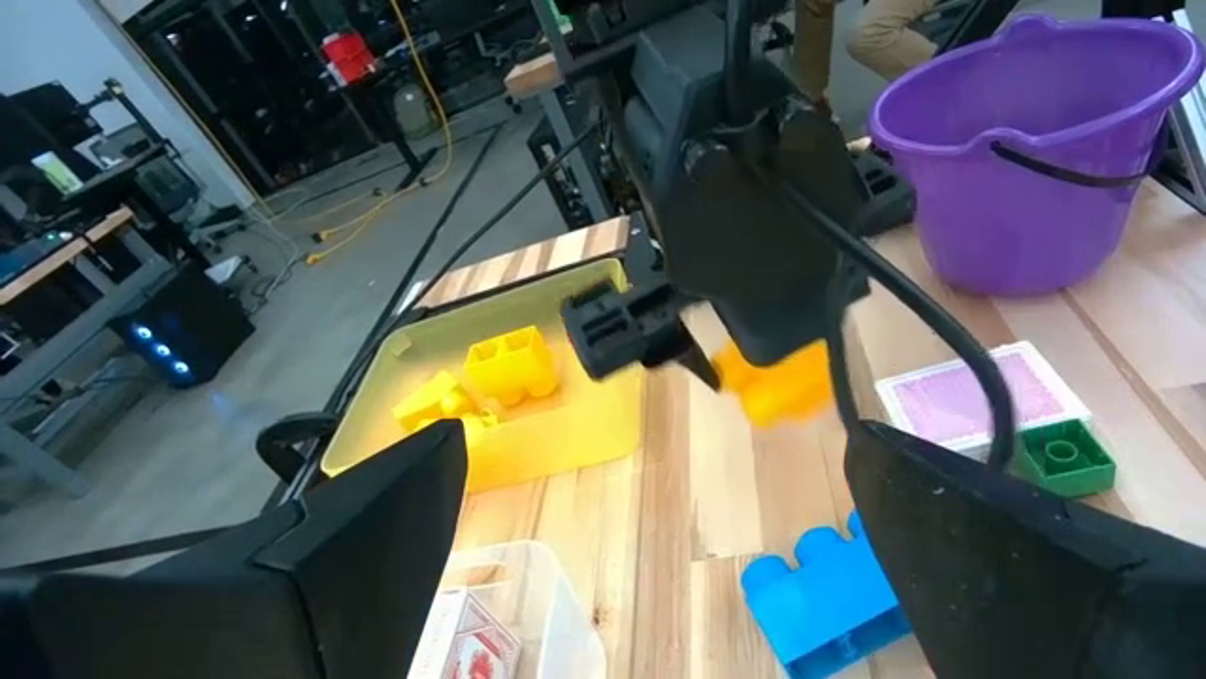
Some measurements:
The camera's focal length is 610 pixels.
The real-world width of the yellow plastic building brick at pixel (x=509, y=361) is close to 7 cm.
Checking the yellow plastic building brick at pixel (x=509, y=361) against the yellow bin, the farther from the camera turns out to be the yellow plastic building brick.
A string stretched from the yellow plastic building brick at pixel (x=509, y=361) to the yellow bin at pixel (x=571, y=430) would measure 11 cm.
